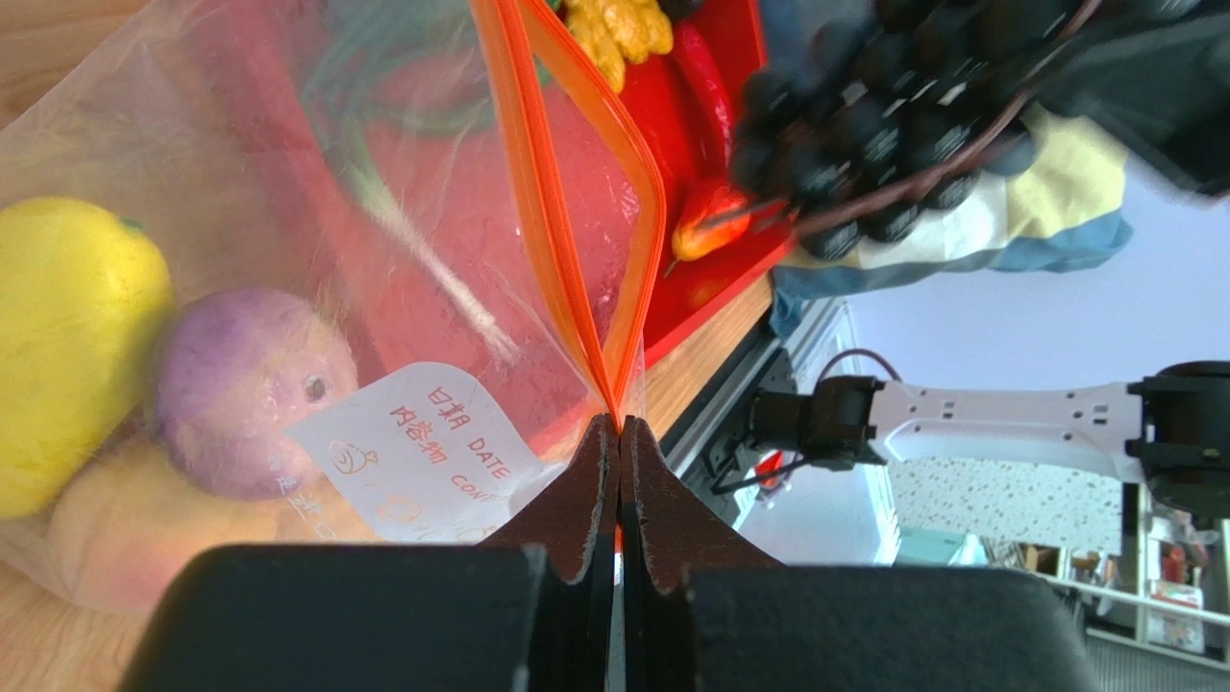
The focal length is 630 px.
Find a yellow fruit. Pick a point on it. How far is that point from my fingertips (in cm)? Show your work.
Where the fingertips would meet: pixel (620, 431), depth ≈ 14.9 cm
Yellow fruit: pixel (87, 301), depth ≈ 19.6 cm
Forward = object depth − fingertip depth = 19.6 − 14.9 = 4.7 cm
Right of the fingertips ≈ -17.0 cm
Down from the fingertips ≈ -3.5 cm
Total distance = √(forward² + right² + down²) = √(4.7² + (-17.0)² + (-3.5)²) = 18.0 cm
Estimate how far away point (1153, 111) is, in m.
0.149
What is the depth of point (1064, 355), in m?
0.744
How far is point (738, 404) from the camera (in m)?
0.660
